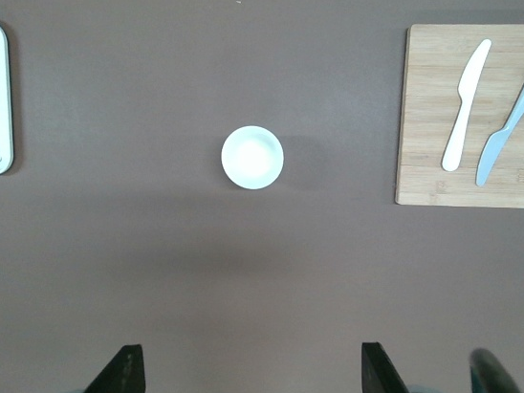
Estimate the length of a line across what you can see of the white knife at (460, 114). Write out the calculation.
Real span ≈ 16.8 cm
Edge pixels: (446, 170), (480, 43)
Span in the image = sqrt((480 - 446)^2 + (170 - 43)^2) = 131 px
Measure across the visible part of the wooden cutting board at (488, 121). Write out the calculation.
Real span ≈ 23.7 cm
Edge pixels: (488, 25), (488, 206)
Span in the image = 206 - 25 = 181 px
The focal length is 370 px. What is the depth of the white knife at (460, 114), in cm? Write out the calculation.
Distance from the camera = focal length * real span / span in the image = 370 * 16.8 / 131 = 47.5 cm
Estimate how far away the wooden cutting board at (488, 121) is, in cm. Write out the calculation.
Distance from the camera = focal length * real span / span in the image = 370 * 23.7 / 181 = 48.4 cm
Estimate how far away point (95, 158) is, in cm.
54.3
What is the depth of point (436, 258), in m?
0.545
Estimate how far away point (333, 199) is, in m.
0.537
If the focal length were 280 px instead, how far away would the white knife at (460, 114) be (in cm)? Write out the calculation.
Distance from the camera = focal length * real span / span in the image = 280 * 16.8 / 131 = 35.9 cm
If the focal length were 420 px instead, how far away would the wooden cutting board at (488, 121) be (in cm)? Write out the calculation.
Distance from the camera = focal length * real span / span in the image = 420 * 23.7 / 181 = 55.0 cm
